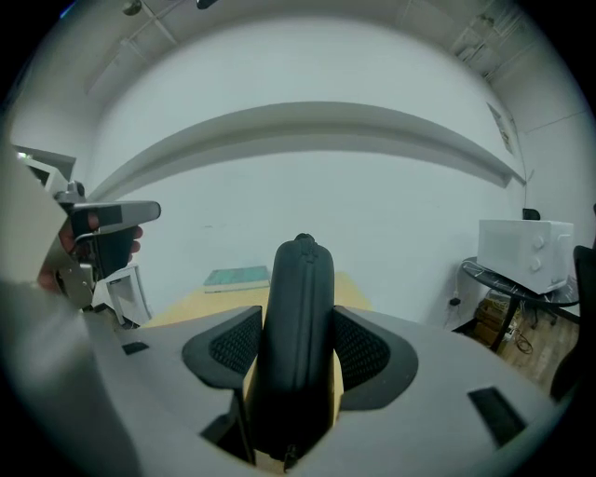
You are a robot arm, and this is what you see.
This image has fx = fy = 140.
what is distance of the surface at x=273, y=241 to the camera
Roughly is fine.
26 inches
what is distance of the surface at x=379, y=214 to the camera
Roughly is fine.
24 inches
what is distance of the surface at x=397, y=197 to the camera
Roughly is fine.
24 inches
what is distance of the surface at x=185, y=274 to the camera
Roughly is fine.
28 inches
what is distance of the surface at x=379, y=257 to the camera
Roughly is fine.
25 inches
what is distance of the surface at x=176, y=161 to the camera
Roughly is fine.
26 inches
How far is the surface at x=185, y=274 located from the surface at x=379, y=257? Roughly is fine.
43 inches
